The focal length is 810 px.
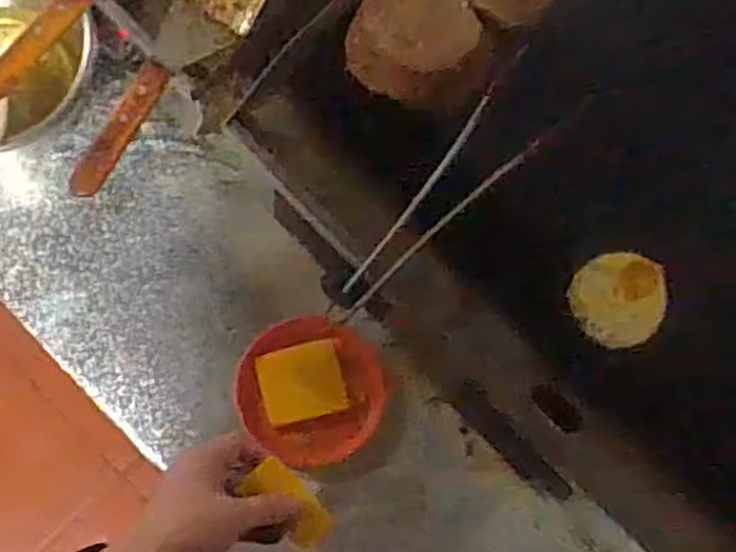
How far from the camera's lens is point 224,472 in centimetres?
60.1

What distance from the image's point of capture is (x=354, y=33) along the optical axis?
2.418 feet

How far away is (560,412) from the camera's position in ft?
2.311

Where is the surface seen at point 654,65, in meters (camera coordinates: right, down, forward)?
(0.239, -0.173, 0.740)

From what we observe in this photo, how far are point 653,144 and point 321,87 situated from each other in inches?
11.37

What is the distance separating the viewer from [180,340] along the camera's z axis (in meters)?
0.819

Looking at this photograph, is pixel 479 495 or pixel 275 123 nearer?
pixel 275 123

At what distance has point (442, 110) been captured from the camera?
2.265ft

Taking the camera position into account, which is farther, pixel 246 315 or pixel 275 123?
pixel 246 315

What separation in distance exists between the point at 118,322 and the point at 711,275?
0.546 meters

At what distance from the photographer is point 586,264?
2.336 feet

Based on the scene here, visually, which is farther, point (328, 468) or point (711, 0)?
point (328, 468)

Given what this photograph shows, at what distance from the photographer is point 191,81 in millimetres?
718

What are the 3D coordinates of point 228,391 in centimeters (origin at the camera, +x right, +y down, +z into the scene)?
(-14.3, 11.8, 81.0)

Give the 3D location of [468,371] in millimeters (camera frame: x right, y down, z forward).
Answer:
(96, 94, 790)

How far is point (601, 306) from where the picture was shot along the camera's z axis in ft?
2.313

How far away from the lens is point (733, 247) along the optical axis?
0.644 metres

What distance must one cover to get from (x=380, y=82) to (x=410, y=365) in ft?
0.920

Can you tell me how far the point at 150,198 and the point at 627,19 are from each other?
0.479 m

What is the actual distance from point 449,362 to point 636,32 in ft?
1.093

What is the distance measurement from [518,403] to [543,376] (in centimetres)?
3.9
